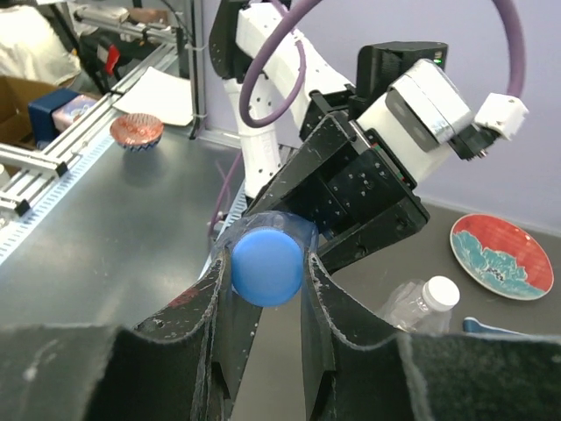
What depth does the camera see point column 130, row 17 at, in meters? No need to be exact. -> It's 1.21 m away.
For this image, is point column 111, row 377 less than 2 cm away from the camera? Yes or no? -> No
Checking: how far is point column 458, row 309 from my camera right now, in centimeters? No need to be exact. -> The camera is 66 cm from point column 458, row 309.
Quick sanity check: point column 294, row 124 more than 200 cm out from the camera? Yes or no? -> No
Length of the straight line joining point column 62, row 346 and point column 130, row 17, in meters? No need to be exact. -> Somewhere around 1.47 m.
